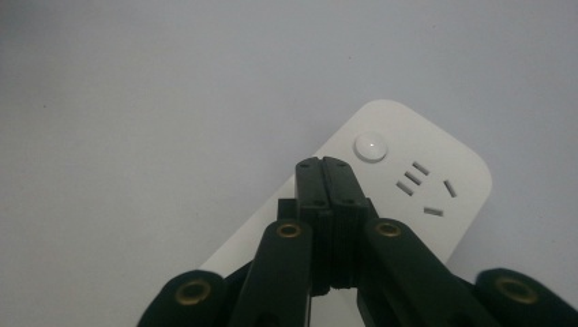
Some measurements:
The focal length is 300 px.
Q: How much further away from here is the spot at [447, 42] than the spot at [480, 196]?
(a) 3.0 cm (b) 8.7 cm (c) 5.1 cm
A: b
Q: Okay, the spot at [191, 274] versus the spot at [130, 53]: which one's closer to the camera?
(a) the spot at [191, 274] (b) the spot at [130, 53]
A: a
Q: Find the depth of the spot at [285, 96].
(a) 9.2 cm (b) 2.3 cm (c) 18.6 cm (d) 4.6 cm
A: c
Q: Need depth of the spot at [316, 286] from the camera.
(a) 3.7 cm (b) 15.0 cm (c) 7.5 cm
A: c
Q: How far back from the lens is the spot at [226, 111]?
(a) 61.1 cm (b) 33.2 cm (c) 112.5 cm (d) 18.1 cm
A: d
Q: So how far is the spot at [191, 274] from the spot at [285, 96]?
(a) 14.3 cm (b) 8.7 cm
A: a
